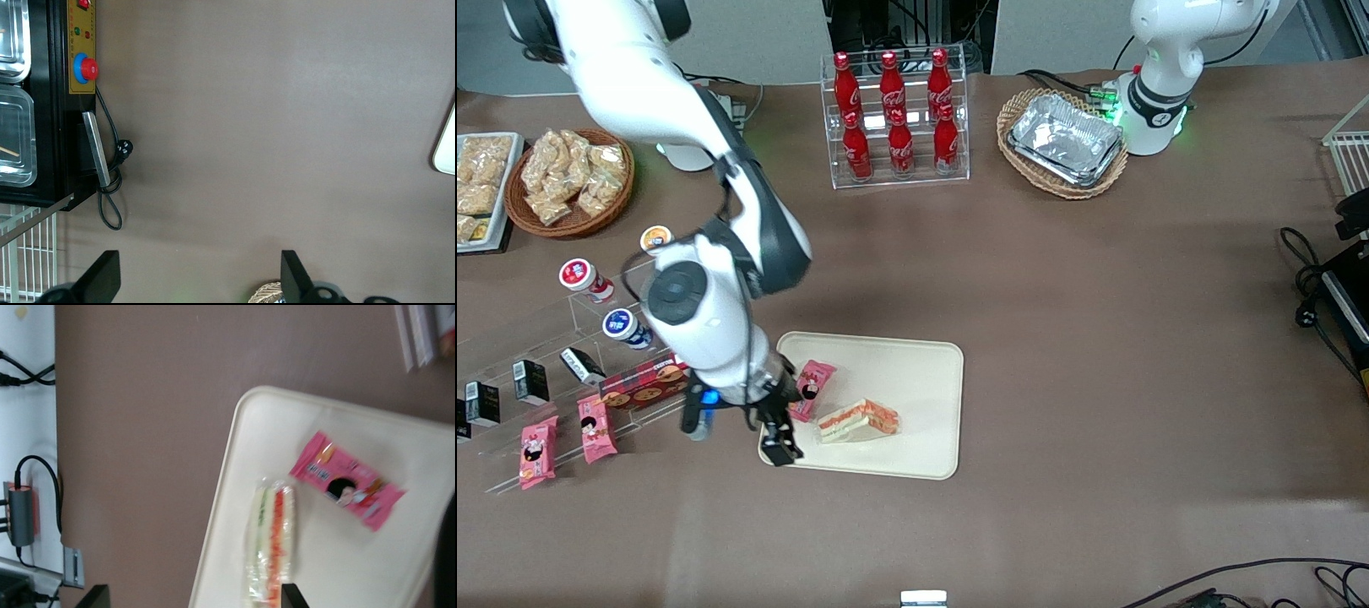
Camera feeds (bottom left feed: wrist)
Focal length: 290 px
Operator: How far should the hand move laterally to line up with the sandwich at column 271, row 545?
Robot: Looks like 7.0 cm right.
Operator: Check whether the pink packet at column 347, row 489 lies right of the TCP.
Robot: Yep.
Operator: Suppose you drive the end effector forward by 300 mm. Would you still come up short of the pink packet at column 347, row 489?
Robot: Nope.
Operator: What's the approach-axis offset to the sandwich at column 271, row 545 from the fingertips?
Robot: Around 16.4 cm forward.
